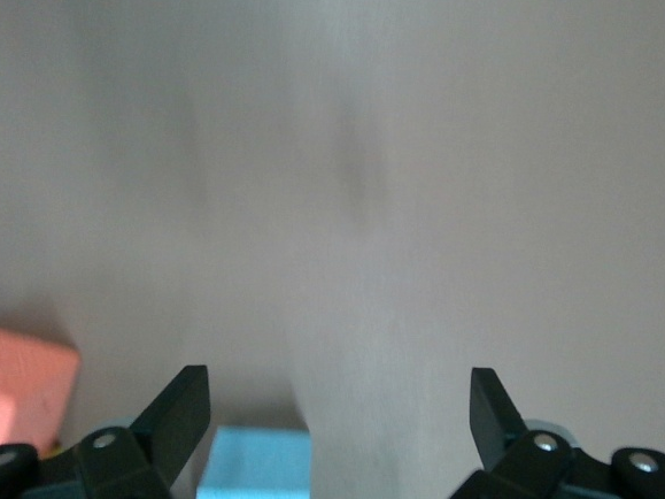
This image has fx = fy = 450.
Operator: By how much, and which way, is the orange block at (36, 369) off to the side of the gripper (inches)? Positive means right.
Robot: -6.6
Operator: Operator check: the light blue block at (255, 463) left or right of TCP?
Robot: left
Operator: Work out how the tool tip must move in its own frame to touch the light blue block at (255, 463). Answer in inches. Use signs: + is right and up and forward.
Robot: [-2.1, -3.0, 3.0]
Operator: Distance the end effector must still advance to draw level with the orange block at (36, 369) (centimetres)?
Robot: 7.0
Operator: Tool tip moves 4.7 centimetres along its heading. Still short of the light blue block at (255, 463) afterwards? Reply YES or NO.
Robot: YES
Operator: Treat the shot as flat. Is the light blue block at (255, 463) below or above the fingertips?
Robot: below
